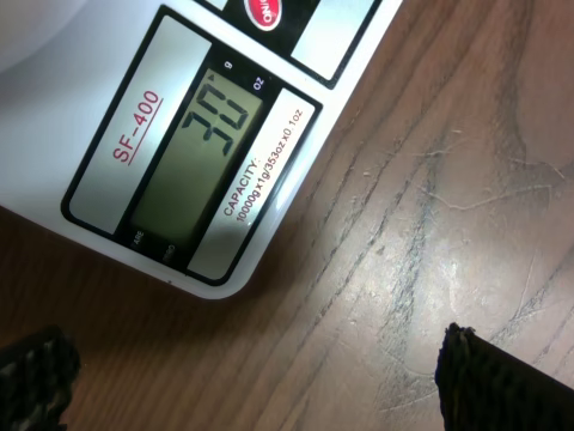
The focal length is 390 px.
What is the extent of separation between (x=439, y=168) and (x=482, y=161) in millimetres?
18

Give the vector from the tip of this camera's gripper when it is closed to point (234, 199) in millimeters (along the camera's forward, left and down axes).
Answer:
(29, 9, -39)

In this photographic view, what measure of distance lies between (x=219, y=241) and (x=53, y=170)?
53 mm

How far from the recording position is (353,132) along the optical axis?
0.473 feet

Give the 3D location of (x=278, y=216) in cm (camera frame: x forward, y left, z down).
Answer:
(12.9, 0.3, 0.0)

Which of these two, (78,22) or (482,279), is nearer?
(78,22)

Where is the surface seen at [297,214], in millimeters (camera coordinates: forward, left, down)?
(145, -3, 0)

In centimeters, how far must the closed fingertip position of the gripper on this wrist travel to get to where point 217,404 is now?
6.9

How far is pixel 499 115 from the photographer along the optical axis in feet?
0.50

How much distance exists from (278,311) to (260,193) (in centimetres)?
4.9

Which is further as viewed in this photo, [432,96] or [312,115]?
[432,96]

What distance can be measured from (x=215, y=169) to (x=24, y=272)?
8.0 cm

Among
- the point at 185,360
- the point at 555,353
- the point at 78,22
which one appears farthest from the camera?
the point at 555,353

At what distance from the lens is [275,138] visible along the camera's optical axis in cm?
12.4

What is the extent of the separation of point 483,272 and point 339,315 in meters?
0.06

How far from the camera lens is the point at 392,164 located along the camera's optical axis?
14.8cm

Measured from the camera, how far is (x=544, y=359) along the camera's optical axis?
0.552 ft

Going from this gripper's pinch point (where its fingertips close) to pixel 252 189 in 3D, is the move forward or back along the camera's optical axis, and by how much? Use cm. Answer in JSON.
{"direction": "forward", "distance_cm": 3.0}

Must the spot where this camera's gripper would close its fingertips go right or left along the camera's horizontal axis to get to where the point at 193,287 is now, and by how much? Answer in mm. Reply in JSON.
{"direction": "left", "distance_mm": 23}

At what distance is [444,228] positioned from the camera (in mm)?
154

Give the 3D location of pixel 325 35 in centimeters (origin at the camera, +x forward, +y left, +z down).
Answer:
(12.2, -1.2, -5.6)

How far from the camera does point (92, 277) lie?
0.14 m

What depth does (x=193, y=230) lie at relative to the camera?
4.80 inches

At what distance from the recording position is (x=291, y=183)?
0.418ft

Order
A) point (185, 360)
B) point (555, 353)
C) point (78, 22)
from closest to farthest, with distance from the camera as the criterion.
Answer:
point (78, 22) < point (185, 360) < point (555, 353)

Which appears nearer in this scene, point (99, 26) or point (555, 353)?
point (99, 26)
